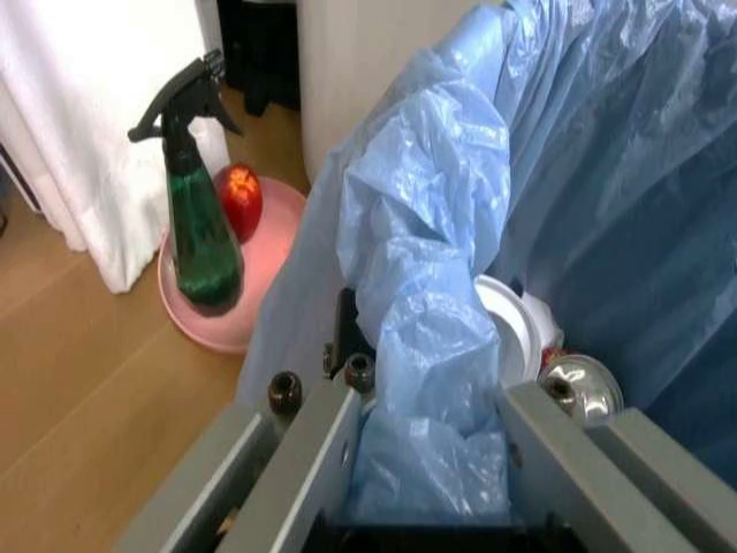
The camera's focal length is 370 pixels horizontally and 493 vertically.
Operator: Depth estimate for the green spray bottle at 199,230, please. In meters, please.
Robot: 0.386 m
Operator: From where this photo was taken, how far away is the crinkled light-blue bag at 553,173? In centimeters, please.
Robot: 21.4 cm
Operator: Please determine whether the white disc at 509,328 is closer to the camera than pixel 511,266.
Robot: yes
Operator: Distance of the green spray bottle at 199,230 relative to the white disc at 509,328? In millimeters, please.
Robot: 313 mm
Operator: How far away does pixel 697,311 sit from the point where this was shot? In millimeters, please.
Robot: 200 mm
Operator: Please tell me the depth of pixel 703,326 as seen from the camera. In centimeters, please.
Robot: 20.0 cm
